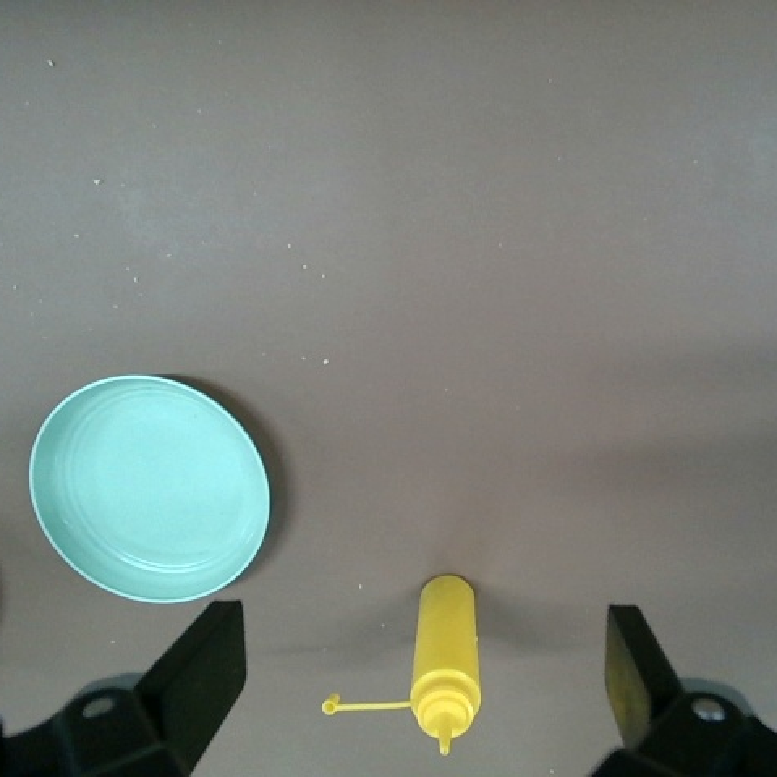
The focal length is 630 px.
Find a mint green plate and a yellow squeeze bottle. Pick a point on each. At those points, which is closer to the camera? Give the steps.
Mint green plate: at (151, 501), depth: about 53.5 cm
Yellow squeeze bottle: at (445, 667), depth: about 42.2 cm
Comparison: 42.2 < 53.5
Answer: yellow squeeze bottle
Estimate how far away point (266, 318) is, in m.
0.506
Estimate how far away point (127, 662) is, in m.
0.575
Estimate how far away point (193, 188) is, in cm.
48.6
